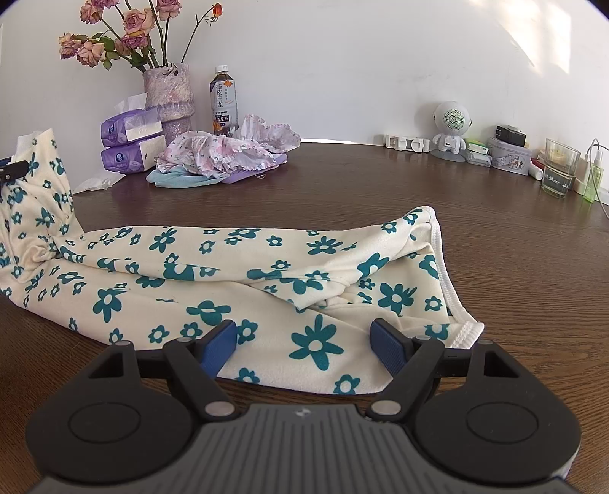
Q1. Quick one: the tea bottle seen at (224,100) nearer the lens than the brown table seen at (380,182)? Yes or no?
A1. No.

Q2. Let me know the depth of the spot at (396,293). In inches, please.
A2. Around 7 in.

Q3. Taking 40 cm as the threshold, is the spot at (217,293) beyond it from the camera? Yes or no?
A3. No.

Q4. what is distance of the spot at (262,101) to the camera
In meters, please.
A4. Around 0.62 m.

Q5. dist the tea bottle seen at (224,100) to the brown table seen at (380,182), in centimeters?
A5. Around 43 cm.

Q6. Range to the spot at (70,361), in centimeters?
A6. Around 15 cm.

